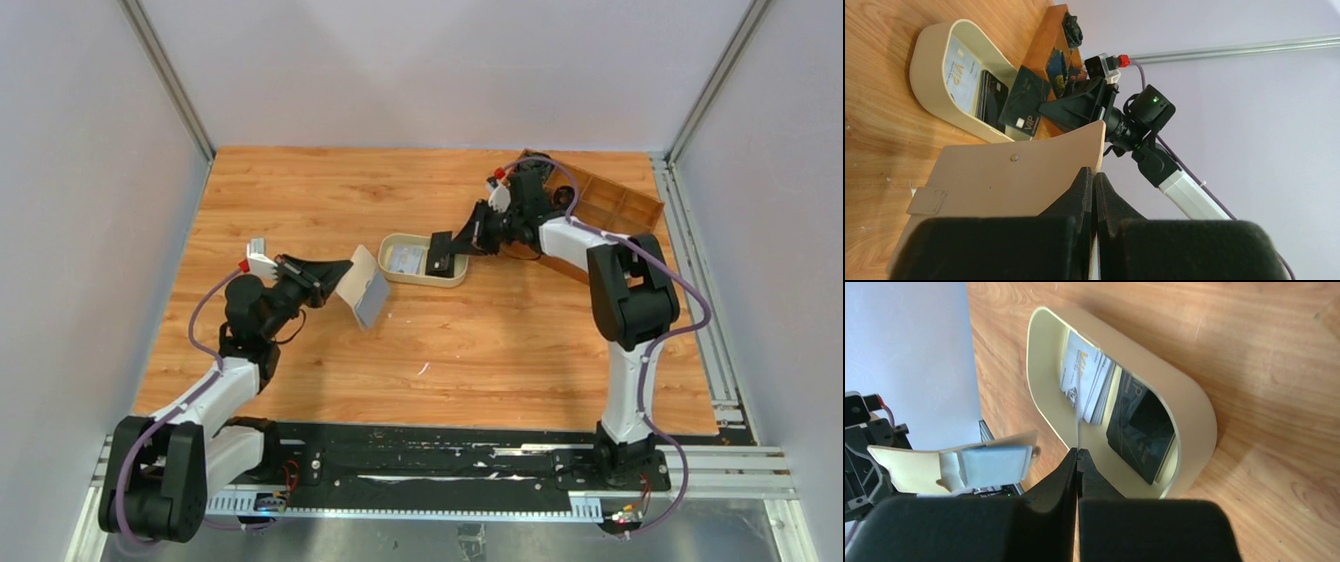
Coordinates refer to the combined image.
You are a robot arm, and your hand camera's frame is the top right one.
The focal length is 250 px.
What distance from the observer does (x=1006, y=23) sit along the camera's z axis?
414mm

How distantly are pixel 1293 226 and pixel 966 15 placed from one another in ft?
3.277

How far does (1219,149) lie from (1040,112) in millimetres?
713

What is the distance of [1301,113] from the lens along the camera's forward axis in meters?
0.826

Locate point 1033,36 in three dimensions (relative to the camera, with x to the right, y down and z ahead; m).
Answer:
(-0.132, -0.219, 0.517)

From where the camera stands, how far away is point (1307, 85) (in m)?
0.836

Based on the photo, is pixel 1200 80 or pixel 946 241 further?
pixel 1200 80

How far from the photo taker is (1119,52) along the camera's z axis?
0.926 m

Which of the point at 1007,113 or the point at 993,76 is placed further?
the point at 993,76

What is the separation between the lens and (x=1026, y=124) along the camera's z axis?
1.111 feet

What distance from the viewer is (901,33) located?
0.751 feet

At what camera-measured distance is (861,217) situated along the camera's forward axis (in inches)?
7.54

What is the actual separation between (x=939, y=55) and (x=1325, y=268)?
3.513 ft

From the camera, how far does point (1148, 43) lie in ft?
2.880

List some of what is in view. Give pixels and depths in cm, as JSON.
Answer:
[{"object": "black card", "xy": [1026, 102], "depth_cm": 33.8}]

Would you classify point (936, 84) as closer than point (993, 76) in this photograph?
Yes

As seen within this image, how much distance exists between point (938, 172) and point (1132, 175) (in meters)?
0.752

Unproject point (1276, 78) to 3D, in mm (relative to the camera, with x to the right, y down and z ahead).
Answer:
(617, -221, 859)
